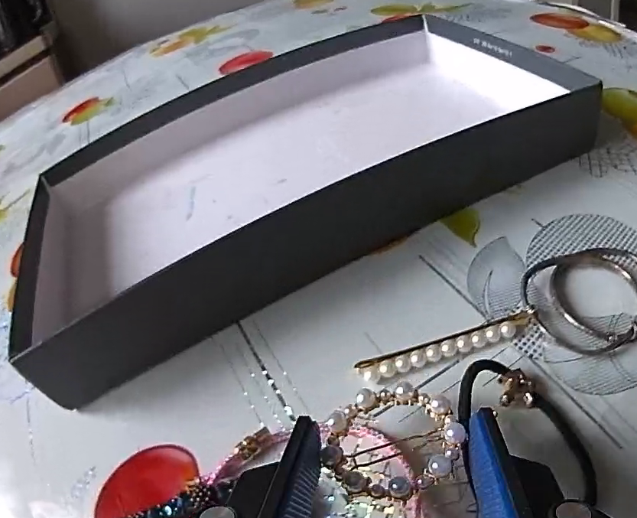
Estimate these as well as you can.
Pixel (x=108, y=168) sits 287 millimeters from the camera.
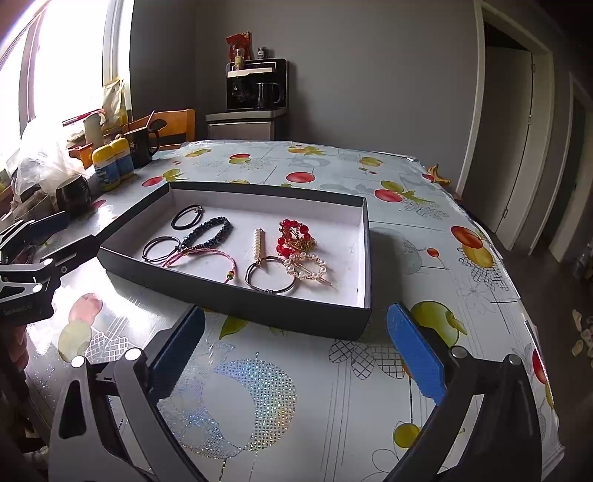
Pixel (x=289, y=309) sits 148 millimeters from the camera.
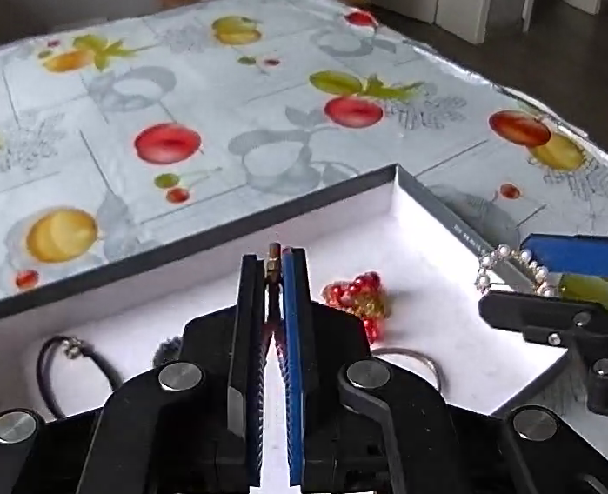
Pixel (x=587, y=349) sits 168 millimeters from the camera.
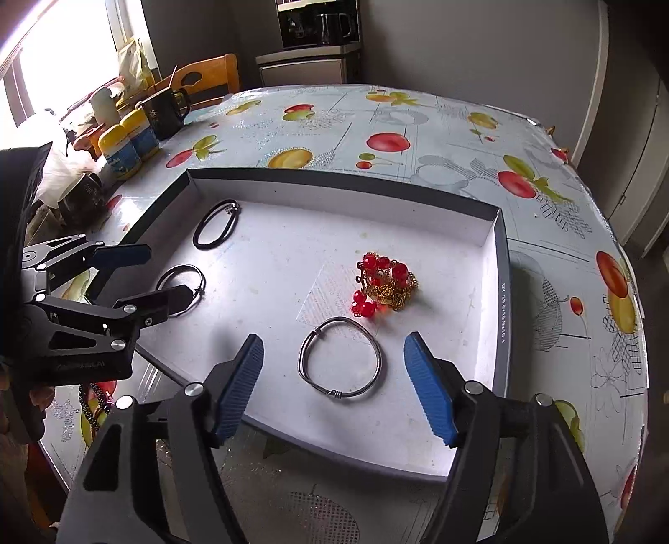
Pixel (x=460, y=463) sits 44 millimeters from the camera.
